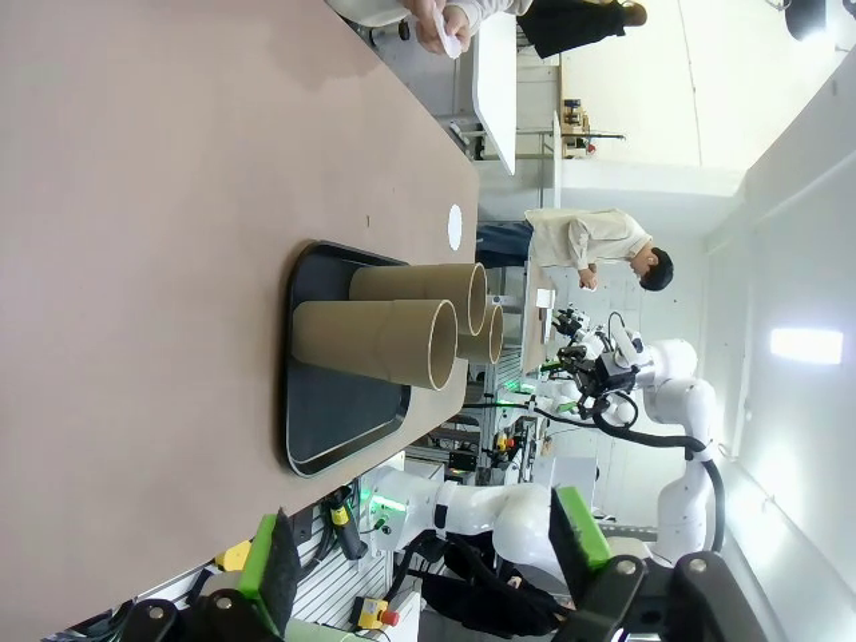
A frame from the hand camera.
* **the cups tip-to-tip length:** 16.7 cm
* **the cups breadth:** 7.4 cm
